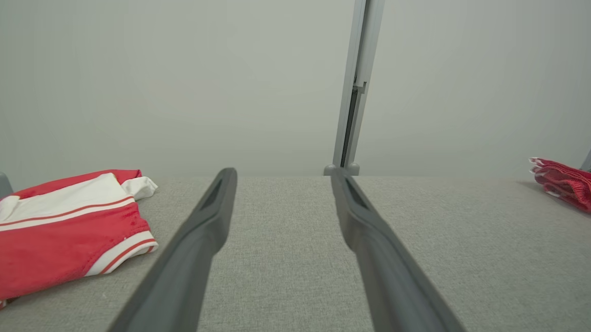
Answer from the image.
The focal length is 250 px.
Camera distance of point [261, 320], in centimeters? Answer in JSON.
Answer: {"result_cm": 21.5}
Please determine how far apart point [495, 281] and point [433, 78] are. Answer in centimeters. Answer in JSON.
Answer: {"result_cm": 65.4}
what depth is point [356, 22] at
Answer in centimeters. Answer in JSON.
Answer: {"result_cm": 64.8}
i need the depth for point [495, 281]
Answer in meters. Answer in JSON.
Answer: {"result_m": 0.262}
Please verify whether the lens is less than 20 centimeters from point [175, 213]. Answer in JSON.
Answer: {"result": false}
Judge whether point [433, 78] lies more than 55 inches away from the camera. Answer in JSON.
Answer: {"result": false}
